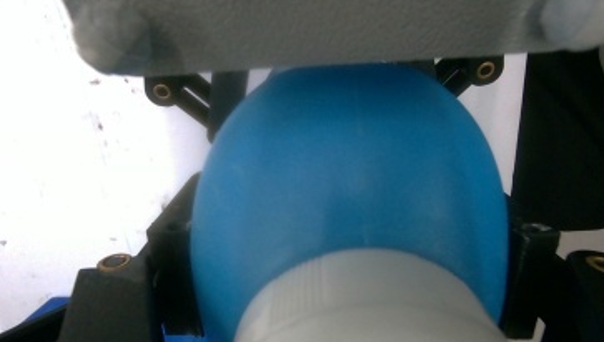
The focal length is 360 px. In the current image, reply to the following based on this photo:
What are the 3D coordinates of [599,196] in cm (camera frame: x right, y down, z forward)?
(27.1, 2.4, 32.7)

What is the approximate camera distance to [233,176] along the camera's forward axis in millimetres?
70

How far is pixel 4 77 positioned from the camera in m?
0.257

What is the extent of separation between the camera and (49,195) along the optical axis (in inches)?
11.22

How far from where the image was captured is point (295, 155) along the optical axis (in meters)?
0.068

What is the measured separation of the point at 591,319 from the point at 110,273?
0.279 ft

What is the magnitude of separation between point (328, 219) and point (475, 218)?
0.028 metres

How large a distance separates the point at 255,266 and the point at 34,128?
283 millimetres

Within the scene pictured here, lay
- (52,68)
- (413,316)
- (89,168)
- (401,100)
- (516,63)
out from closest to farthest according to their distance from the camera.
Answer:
(413,316), (401,100), (516,63), (52,68), (89,168)

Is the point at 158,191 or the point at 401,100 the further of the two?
the point at 158,191

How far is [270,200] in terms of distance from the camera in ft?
0.220

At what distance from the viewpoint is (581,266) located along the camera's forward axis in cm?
6.9

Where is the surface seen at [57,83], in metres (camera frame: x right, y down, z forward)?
(-0.174, -0.062, 0.255)

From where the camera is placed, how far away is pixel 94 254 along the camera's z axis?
30.0cm

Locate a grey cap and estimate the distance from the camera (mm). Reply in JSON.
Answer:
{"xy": [371, 321], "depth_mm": 46}

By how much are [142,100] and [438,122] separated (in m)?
0.234

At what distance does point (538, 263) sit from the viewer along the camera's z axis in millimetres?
75

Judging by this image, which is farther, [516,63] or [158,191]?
[158,191]
